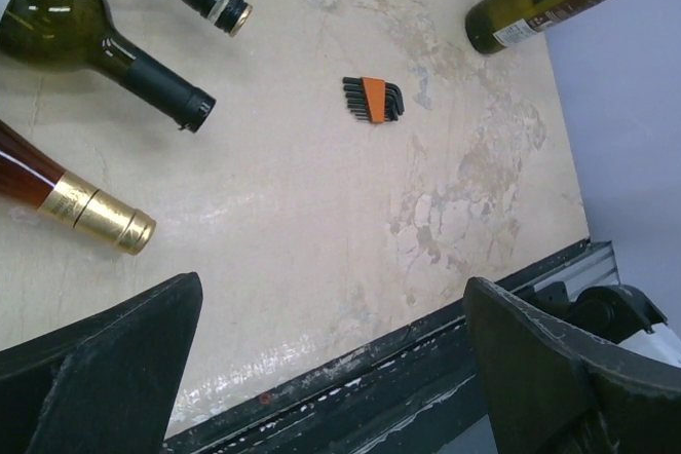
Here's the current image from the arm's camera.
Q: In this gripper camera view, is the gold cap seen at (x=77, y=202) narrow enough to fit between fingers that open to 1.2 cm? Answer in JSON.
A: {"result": false}
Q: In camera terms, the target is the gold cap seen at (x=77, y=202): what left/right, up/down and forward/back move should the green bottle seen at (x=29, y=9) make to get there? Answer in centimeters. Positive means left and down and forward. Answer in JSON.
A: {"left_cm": -1.3, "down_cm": 10.6, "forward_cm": 2.3}
